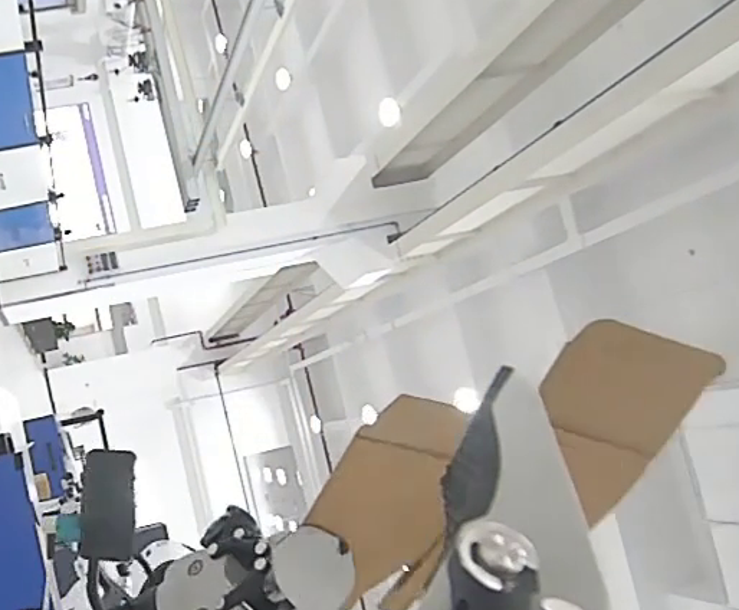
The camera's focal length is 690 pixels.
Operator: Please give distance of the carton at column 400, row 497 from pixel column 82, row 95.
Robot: approximately 6.36 metres
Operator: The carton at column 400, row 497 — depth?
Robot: approximately 0.39 metres
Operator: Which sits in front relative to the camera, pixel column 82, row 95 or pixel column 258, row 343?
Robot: pixel column 82, row 95
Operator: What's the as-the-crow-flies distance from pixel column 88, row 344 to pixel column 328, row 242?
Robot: approximately 2.47 metres
